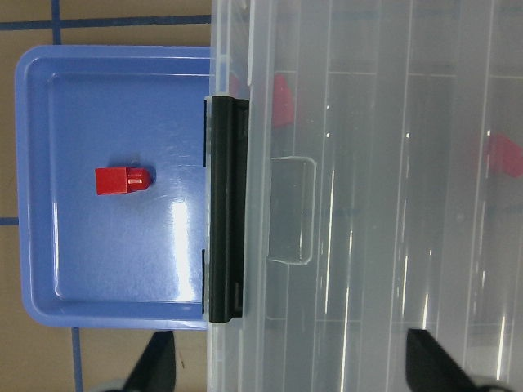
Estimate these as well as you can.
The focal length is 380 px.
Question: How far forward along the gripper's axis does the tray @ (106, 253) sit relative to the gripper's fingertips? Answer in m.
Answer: 0.315 m

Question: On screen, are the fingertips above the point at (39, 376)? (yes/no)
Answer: yes

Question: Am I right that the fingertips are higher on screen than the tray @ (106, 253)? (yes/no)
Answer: no

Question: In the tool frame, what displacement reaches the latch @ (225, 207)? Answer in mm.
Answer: left 42 mm; up 35 mm; forward 142 mm

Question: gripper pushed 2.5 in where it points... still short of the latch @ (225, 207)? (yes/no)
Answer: yes

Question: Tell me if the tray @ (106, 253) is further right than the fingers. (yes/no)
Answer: no

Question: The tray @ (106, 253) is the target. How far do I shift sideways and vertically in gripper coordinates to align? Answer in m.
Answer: left 0.211 m; down 0.047 m

